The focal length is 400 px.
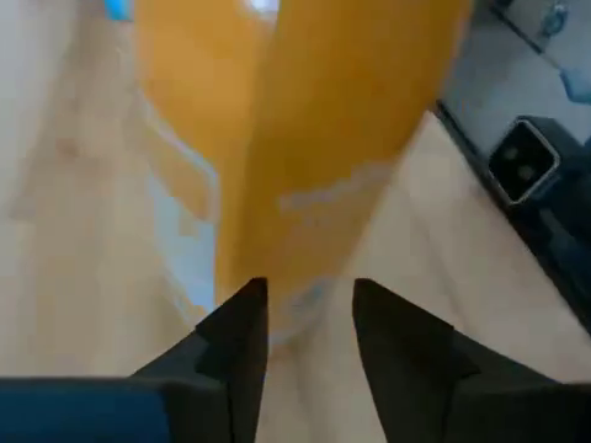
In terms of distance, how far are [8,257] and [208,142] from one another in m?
0.164

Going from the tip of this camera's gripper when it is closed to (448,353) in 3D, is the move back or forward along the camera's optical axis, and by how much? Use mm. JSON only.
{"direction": "back", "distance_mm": 44}

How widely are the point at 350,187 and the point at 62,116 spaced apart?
0.248 meters

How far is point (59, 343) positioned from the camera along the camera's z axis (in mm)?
174

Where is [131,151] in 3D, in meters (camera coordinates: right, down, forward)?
(-0.111, -0.047, 0.263)

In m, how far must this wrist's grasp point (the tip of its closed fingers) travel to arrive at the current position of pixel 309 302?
0.051

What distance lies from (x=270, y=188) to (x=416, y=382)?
54 millimetres

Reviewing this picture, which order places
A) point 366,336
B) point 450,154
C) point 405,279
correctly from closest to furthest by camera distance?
point 366,336
point 405,279
point 450,154

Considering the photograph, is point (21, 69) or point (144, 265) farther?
point (21, 69)

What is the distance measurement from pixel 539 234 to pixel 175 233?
247 millimetres

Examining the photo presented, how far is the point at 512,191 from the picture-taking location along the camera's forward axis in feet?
0.941

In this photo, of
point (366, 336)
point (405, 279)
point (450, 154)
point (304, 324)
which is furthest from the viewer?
point (450, 154)

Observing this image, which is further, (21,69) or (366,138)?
(21,69)

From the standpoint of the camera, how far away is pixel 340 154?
0.099 m

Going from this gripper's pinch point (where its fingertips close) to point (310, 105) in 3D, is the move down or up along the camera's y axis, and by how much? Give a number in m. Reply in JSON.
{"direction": "up", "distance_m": 0.045}

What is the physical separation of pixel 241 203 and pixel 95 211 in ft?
0.531

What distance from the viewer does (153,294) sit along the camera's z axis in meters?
0.200

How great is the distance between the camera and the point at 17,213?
0.214m

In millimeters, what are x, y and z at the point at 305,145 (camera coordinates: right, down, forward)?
(2, -17, 93)

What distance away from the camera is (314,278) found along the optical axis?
0.143 meters

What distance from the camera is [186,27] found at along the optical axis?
87 millimetres

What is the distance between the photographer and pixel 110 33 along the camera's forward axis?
0.351 meters

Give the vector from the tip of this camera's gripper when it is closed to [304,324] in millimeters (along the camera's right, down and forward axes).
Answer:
(-1, 27, 71)

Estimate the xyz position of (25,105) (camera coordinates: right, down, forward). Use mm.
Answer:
(-191, -82, 271)

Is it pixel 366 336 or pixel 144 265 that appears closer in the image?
pixel 366 336

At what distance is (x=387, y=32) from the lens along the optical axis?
3.21 inches

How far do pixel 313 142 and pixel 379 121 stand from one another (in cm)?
1.8
